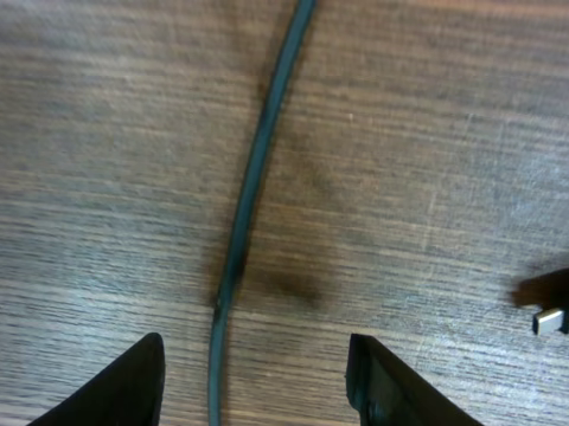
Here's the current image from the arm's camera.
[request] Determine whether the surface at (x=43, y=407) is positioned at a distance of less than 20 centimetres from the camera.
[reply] yep
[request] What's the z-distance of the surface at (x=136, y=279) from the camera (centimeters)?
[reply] Its depth is about 10.8 centimetres.
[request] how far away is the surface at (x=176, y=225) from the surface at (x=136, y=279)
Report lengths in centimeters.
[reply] Approximately 2.1 centimetres.
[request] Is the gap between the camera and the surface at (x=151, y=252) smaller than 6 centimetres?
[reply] nope
